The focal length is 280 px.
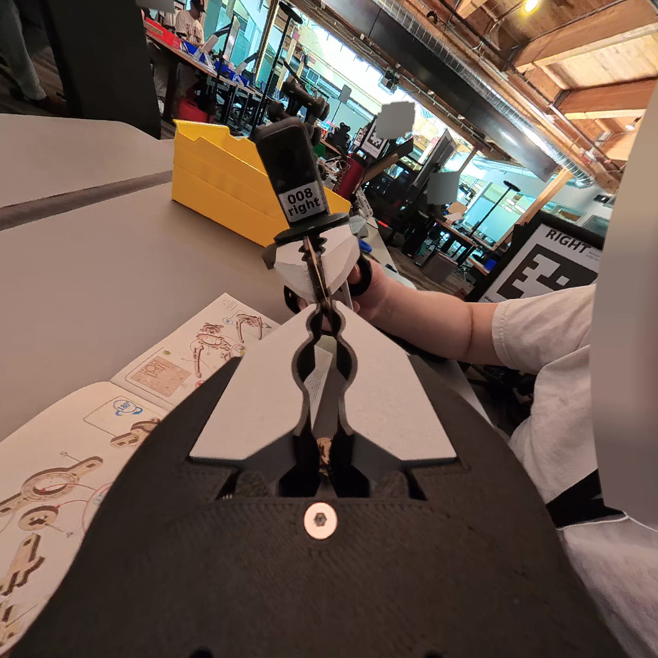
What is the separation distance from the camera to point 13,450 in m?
0.12

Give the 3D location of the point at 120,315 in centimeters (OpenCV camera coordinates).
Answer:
(-16.6, -1.1, 22.1)

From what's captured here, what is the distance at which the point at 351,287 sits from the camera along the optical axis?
24.4cm

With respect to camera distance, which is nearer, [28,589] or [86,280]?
[28,589]

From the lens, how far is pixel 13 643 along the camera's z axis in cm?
9.3

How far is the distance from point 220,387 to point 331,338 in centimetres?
27.2

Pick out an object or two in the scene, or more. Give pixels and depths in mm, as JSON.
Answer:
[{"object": "grey table", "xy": [88, 270], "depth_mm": 239}, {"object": "printed instruction sheet", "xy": [106, 409], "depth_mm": 152}, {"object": "yellow bin", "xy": [220, 185], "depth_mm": 397}]

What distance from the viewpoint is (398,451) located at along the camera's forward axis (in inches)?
2.58

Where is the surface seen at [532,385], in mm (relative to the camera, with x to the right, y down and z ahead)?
(1450, 402, 1971)

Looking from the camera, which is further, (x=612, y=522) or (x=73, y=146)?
(x=73, y=146)

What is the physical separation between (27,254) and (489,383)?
2.51 meters

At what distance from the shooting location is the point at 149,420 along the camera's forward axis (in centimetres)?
16.2

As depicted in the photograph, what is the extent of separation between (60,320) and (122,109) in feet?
2.81

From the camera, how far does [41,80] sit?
2.23m

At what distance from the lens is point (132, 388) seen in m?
0.18

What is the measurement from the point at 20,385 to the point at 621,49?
5867mm

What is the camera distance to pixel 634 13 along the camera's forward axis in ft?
9.02

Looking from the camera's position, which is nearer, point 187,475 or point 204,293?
point 187,475
